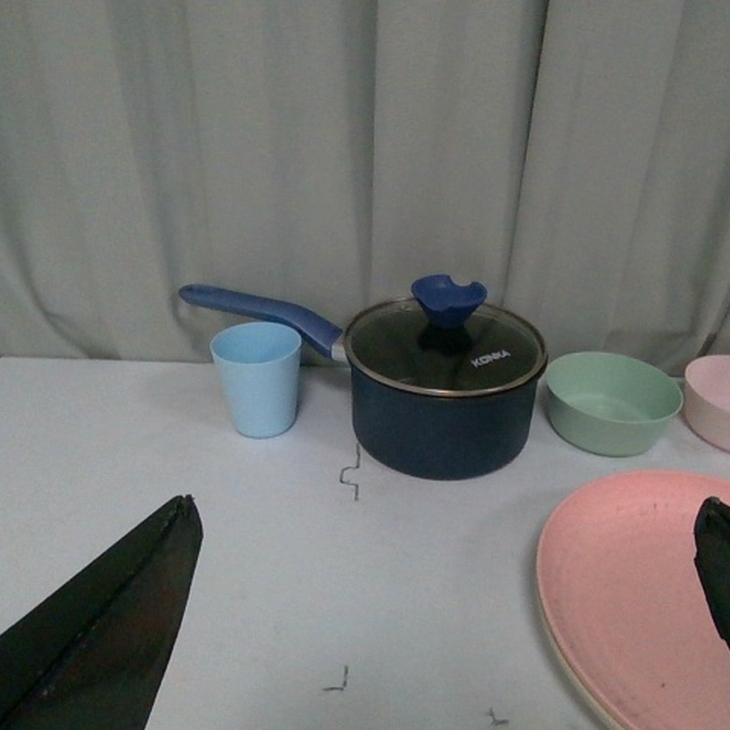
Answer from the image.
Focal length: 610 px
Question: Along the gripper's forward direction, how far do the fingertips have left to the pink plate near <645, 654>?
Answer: 149 mm from the fingertips.

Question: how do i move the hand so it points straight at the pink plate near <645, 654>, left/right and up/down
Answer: Needs 149 mm right and 254 mm down to point at the pink plate near <645, 654>.

